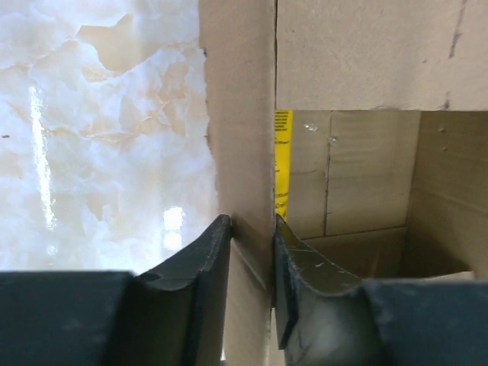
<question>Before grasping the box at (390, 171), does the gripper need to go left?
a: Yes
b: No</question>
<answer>b: No</answer>
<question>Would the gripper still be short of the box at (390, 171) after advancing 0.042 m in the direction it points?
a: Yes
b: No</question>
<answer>a: Yes</answer>
